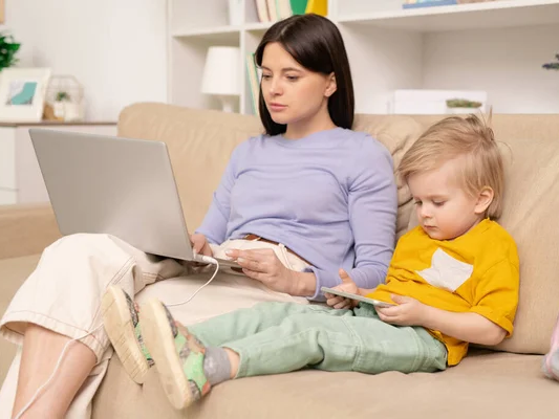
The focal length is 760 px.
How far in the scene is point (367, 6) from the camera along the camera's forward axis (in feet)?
7.65

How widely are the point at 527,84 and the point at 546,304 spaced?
3.88ft

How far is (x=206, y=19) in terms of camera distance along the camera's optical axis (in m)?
2.92

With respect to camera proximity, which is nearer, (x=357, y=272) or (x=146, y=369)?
(x=146, y=369)

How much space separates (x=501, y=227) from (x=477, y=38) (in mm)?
1222

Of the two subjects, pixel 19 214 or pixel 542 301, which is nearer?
pixel 542 301

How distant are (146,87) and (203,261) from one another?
6.71ft

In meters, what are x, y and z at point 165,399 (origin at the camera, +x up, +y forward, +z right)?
(-0.29, 1.17, -0.18)

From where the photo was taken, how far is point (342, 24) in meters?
2.33

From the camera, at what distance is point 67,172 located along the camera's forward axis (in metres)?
1.46

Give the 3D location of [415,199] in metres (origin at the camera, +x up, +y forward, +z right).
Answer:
(0.02, 1.41, 0.25)

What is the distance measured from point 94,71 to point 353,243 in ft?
7.33

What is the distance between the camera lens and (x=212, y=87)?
9.00ft

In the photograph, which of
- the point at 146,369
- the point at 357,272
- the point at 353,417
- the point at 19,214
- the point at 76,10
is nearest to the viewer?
the point at 353,417

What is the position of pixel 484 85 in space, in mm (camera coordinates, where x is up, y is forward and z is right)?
(393, 2393, 646)

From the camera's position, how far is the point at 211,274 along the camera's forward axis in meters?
1.57

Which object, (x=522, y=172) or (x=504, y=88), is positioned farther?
(x=504, y=88)

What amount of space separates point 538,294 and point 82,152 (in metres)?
0.85

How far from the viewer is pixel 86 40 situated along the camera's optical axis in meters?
3.48

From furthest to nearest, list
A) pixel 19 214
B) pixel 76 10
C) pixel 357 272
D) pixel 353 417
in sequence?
pixel 76 10 > pixel 19 214 > pixel 357 272 > pixel 353 417

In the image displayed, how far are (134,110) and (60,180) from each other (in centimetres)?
83

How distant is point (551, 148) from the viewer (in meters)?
1.42

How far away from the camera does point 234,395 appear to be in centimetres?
108
